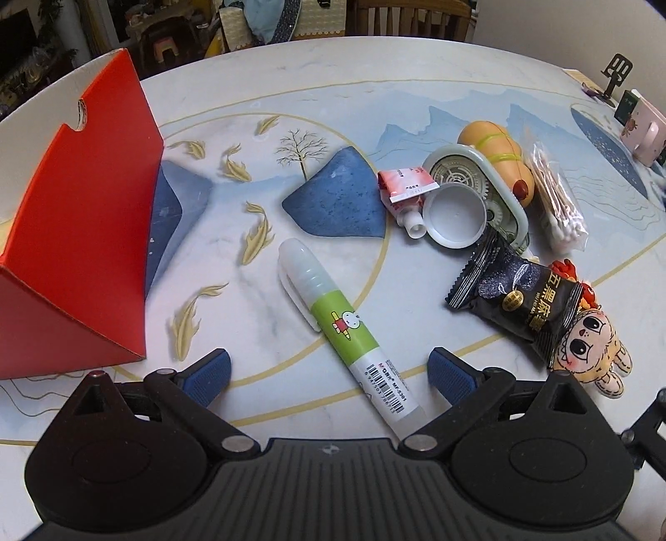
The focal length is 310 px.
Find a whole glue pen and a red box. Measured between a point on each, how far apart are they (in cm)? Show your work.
Whole glue pen: pixel (308, 284), depth ≈ 16.0 cm
Red box: pixel (79, 190), depth ≈ 11.1 cm
Gap across the image ≈ 12.0 cm
Depth gap = 16.0 - 11.1 = 4.9 cm
Distance = √(gap across the image² + depth gap²) = √(12.0² + 4.9²) = 13.0 cm
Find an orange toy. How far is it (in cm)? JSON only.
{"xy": [489, 137], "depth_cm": 18.1}
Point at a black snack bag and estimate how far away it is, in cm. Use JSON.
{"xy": [519, 294], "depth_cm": 14.4}
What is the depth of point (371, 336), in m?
0.15
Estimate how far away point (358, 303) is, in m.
0.17
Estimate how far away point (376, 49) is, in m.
0.36
